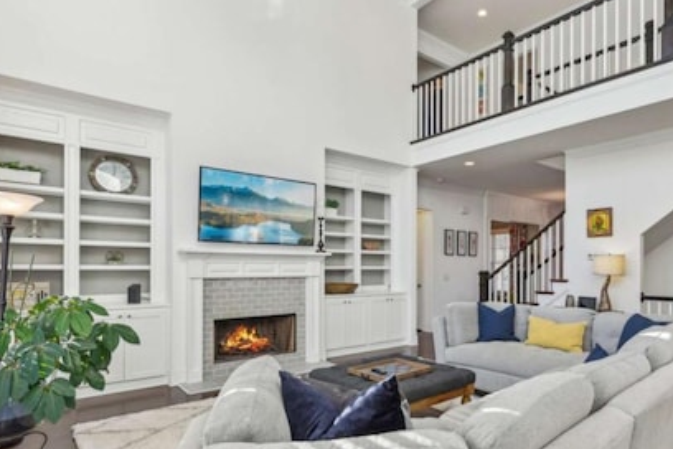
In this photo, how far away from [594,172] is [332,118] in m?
3.38

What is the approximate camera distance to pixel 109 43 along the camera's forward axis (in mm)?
4835

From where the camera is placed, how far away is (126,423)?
3517 millimetres

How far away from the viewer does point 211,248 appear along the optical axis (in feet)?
17.0

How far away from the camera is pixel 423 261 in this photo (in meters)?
8.02

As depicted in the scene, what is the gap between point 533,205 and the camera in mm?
9690

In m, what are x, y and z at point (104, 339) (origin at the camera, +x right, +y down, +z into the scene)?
(-1.28, 0.66, 2.82)

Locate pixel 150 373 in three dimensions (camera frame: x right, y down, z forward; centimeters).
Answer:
(-173, 145, 465)

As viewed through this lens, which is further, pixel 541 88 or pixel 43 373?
pixel 541 88

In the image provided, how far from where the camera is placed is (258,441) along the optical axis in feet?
4.15

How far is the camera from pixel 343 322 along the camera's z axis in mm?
6105

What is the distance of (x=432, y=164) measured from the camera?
6654 millimetres

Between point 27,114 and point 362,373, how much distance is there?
3.76 meters

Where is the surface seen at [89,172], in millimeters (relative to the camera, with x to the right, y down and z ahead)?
(-2310, -460, 5005)

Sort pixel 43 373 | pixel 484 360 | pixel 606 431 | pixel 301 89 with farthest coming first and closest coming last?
pixel 301 89, pixel 484 360, pixel 43 373, pixel 606 431

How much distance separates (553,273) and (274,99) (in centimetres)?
447

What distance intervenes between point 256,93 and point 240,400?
4.64 metres

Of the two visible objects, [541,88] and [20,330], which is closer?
[20,330]

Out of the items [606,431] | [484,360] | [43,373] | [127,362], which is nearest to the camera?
[606,431]

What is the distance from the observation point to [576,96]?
15.2 ft

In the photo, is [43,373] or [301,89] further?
[301,89]

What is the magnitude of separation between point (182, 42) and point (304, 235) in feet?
7.59

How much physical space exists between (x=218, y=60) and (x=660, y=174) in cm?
501
